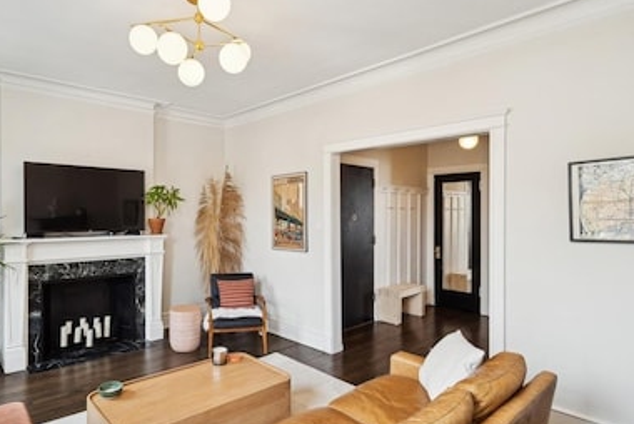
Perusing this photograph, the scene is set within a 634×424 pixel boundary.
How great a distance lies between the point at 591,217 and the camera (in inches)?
109

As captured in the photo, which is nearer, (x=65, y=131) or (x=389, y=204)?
(x=65, y=131)

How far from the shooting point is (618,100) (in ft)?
8.87

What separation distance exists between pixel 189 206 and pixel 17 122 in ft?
7.06

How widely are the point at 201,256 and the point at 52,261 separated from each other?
188 cm

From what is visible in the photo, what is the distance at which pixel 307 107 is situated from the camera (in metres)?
4.54

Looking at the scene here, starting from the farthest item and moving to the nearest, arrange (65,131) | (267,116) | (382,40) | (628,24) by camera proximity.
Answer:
(267,116), (65,131), (382,40), (628,24)

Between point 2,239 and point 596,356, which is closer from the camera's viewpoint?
point 596,356

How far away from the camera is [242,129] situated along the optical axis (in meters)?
5.33

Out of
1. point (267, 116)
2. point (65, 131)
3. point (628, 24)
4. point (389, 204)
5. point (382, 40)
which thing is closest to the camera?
point (628, 24)

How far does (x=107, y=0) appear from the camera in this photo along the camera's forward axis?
2.42 metres

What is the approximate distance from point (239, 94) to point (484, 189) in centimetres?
386

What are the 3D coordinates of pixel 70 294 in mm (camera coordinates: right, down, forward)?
(-2723, 905, 4047)

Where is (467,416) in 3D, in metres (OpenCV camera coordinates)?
(0.57, 0.80, 1.62)

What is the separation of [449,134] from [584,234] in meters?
1.20

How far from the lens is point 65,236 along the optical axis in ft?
12.7

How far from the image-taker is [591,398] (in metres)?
2.77

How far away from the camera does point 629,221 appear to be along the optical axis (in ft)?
8.69

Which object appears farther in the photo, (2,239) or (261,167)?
(261,167)

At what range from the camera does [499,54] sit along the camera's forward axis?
3.17m

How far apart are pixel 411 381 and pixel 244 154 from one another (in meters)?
3.64

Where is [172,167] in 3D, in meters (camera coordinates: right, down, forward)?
(-1.94, -0.58, 5.02)

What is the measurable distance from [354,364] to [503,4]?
323cm
